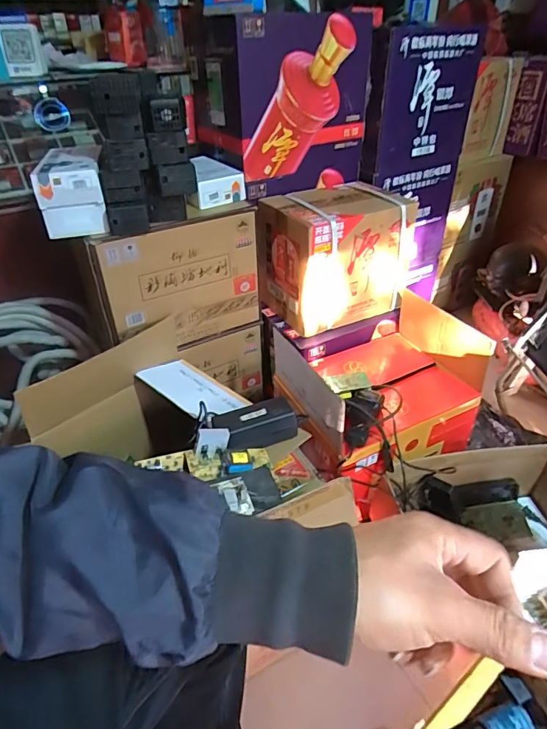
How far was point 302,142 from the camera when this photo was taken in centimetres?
106.8

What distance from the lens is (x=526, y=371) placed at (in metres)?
1.252

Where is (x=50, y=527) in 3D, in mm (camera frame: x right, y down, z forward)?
(-112, 81, 229)

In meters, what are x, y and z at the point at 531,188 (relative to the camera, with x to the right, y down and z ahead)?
(0.883, -0.606, 1.516)

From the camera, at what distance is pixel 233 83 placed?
972mm

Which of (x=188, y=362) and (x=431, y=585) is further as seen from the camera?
(x=188, y=362)

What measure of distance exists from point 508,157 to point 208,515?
66.81 inches

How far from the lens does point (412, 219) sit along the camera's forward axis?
1.066 m

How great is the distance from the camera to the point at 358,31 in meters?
1.003

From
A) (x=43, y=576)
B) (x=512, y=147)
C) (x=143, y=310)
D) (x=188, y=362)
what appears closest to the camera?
(x=43, y=576)

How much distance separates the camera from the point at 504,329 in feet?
4.754

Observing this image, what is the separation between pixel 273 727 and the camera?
0.796 meters

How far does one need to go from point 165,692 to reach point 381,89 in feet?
4.029

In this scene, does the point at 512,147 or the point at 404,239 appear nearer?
the point at 404,239

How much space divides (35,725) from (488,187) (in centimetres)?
169.9

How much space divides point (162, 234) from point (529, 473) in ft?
3.132

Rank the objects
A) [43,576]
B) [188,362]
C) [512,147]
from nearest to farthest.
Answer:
[43,576] → [188,362] → [512,147]

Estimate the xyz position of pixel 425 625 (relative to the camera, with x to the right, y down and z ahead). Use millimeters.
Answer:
(74, 127, 228)

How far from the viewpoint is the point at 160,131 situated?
82.6cm

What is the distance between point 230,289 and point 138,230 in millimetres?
281

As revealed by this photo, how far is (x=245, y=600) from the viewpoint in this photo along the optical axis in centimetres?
23.6

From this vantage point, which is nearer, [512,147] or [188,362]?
[188,362]

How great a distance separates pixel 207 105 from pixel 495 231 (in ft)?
3.816
